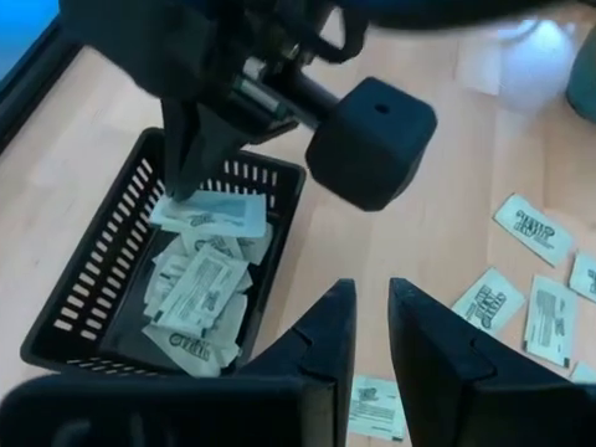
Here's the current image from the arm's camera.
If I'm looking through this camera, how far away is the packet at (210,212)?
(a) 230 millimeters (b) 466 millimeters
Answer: a
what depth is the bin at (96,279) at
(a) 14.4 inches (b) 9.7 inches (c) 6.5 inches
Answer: b
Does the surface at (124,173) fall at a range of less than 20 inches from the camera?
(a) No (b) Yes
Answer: b
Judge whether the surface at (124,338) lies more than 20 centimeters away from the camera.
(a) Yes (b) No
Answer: a
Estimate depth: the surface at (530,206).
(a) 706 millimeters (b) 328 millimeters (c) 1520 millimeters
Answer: b
